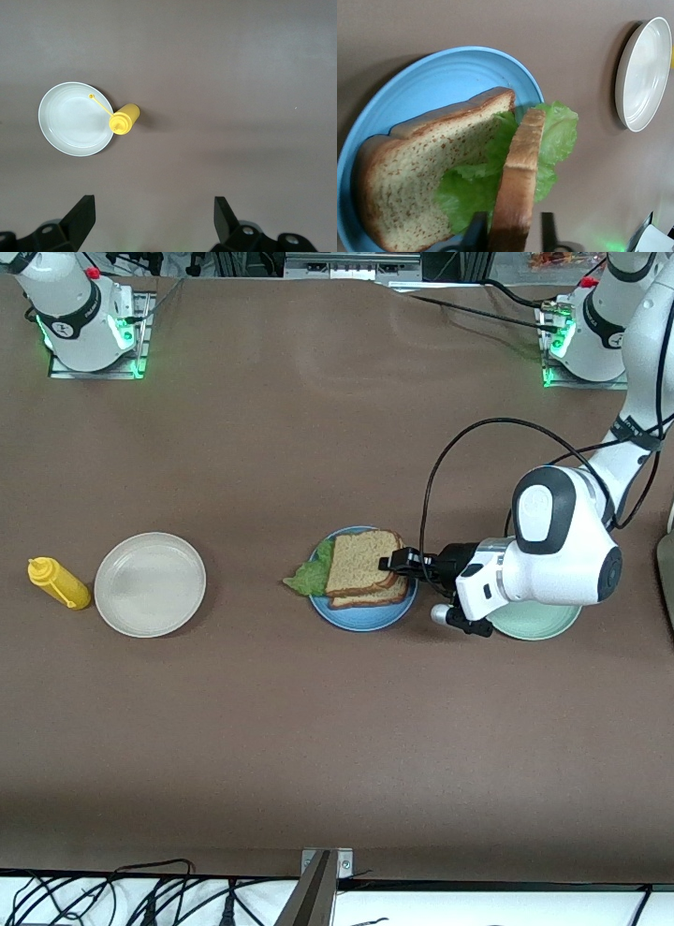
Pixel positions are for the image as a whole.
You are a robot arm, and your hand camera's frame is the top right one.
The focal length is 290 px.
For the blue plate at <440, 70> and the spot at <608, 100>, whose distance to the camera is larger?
The spot at <608, 100>.
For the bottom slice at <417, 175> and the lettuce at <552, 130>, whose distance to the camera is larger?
The lettuce.
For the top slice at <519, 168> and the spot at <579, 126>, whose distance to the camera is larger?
The spot at <579, 126>.
